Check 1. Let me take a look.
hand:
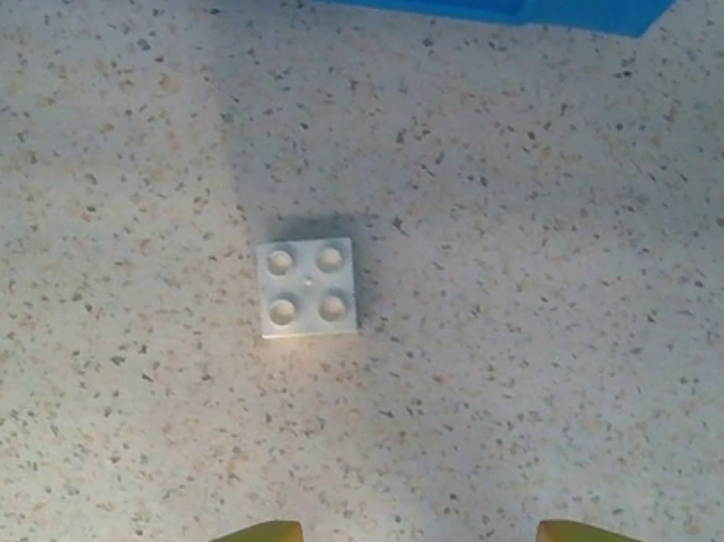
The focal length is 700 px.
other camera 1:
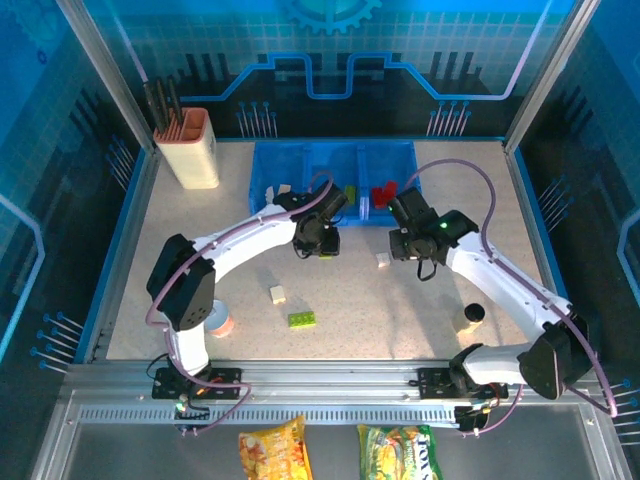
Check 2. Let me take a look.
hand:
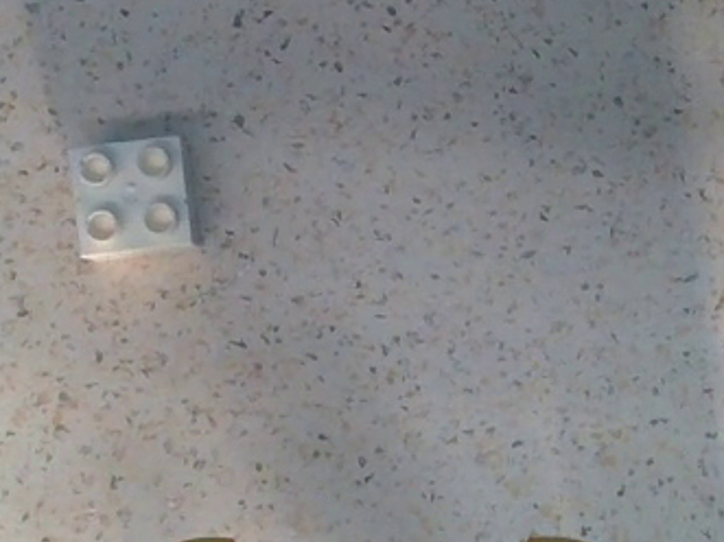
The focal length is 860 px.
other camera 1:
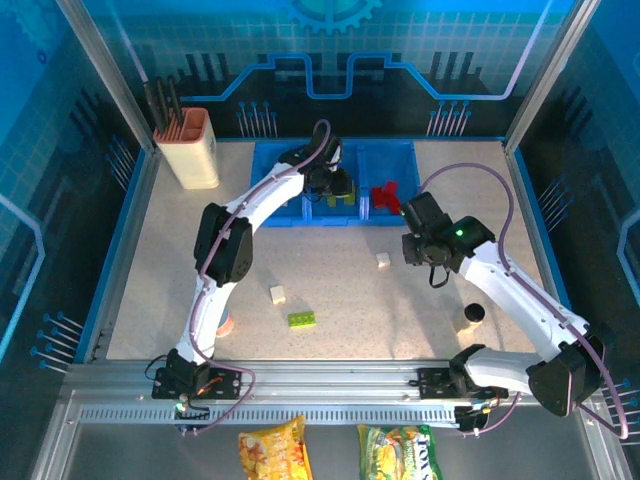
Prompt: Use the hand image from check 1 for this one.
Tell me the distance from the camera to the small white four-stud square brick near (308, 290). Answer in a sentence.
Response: The distance from the camera to the small white four-stud square brick near (308, 290) is 23.0cm.

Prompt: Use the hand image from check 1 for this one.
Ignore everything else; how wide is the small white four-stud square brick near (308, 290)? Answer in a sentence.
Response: The span of the small white four-stud square brick near (308, 290) from edge to edge is 3.1cm.

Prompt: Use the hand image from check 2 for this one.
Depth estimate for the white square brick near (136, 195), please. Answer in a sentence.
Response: The white square brick near (136, 195) is at a depth of 24.1cm.

